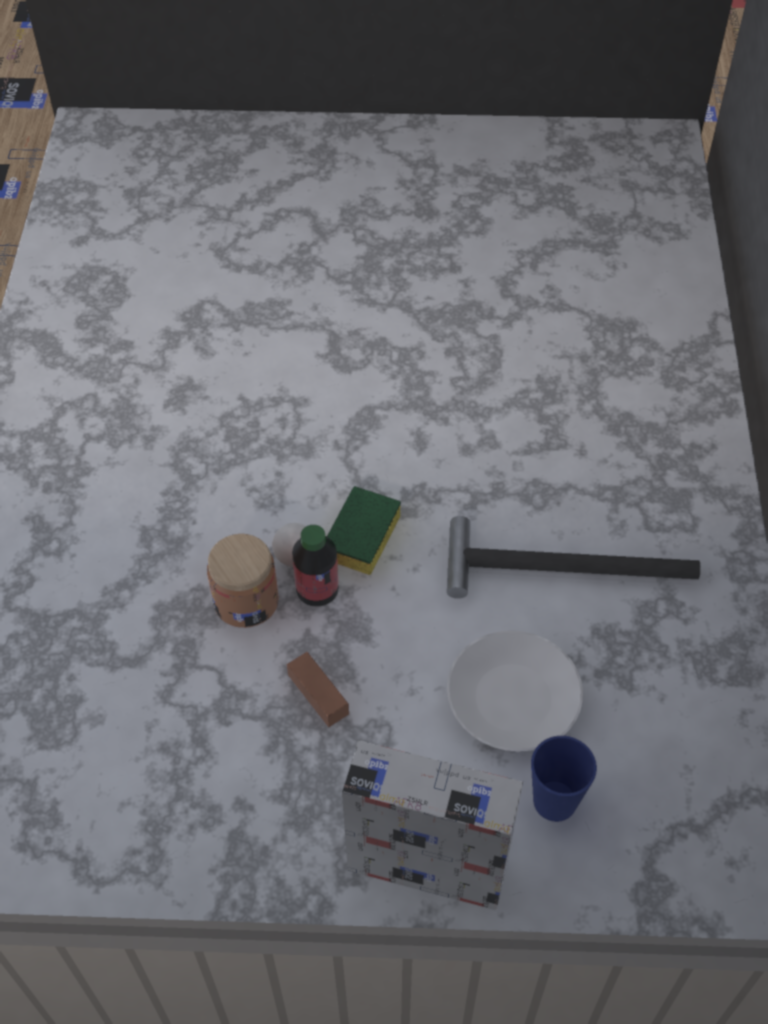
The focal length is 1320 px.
So how far away from us is the hammer at [550, 562] in this picture (centimeters)? Roughly is fine. Number only.
167
Tell me how far it is between the block at [318, 689] and point [276, 562]. In centimeters, please. Roughly is fine. Number only.
21
The cup at [561, 775] — depth (centimeters)? Roughly is fine. Number only.
151
How far from the camera would you say point [507, 1023] is (centimeters)? Roughly is fine. Number only.
95
Need depth of the bottle at [315, 567] from the camera. In centimeters, please. Roughly is fine. Number only.
159
